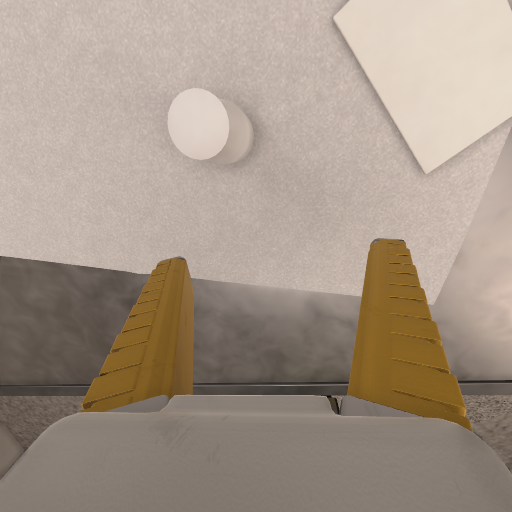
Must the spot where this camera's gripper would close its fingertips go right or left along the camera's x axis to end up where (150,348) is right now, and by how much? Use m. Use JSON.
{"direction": "left", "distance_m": 0.049}

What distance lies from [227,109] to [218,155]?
0.040m

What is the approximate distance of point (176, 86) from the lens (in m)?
0.316

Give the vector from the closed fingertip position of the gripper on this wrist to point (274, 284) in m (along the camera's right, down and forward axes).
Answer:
(0.019, 0.042, 0.247)

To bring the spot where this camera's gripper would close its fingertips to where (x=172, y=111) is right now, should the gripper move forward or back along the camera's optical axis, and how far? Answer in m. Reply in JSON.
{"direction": "forward", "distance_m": 0.042}

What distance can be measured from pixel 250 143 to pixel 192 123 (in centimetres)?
12.0

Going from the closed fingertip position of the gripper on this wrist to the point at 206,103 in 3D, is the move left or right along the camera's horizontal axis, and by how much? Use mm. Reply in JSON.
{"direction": "left", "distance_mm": 55}

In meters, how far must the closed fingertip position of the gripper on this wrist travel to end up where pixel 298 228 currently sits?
0.217

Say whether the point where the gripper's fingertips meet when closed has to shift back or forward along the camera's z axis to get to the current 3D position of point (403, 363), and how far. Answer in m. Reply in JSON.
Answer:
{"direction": "back", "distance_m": 0.104}

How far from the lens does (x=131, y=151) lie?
354mm

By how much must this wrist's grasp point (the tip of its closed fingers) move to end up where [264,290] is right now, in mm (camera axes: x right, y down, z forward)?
(2, 53, 255)

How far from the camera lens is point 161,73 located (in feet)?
1.025

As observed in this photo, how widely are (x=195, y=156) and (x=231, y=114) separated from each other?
54mm

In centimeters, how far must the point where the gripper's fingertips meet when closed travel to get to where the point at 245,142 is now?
18.5

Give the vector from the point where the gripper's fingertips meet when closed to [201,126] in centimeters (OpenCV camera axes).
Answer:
(-6.0, -11.8, 3.8)

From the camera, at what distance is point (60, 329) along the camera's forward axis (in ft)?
1.679

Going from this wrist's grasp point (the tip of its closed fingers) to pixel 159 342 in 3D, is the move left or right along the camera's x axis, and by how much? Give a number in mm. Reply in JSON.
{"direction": "left", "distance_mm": 47}

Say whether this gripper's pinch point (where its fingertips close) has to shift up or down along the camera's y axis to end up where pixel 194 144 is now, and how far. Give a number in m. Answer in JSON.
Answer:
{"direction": "up", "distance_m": 0.107}

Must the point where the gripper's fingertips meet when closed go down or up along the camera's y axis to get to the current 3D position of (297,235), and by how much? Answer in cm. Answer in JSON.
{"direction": "up", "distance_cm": 3.9}

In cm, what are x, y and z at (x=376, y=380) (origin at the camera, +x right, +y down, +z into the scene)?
(3.0, 3.1, 6.0)
